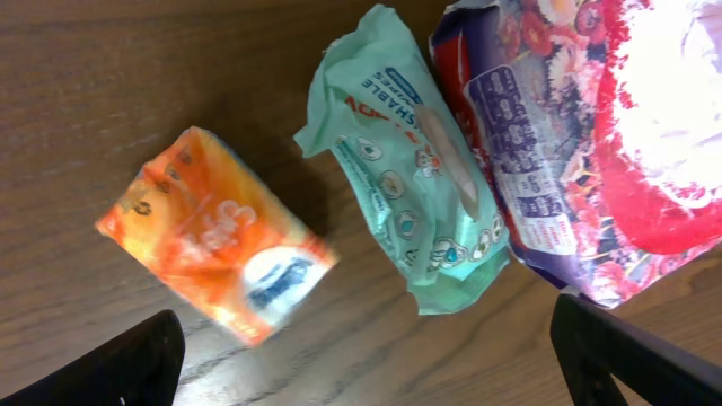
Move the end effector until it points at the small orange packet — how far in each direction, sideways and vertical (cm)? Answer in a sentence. The offset is 6 cm left and 1 cm up.
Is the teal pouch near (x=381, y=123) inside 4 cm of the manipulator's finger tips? no
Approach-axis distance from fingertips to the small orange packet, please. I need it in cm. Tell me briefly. Roughly 4 cm ahead of the tips.
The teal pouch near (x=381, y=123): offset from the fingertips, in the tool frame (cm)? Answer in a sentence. Measured from the fingertips in the tool frame, the teal pouch near (x=381, y=123) lies 1 cm right, 4 cm up and 6 cm forward.
